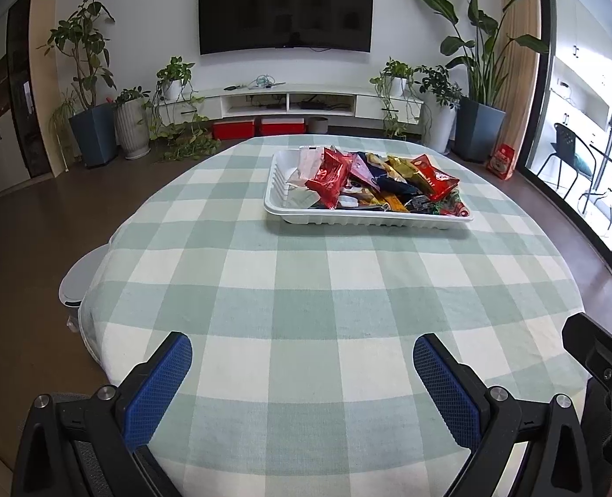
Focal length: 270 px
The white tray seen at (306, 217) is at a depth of 31.4 cm.
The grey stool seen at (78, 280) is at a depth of 46.1 cm.
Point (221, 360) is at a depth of 19.2 cm.
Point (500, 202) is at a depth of 42.2 cm.
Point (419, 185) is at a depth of 34.7 cm.
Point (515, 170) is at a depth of 212.1 cm.
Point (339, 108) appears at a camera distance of 193.8 cm.
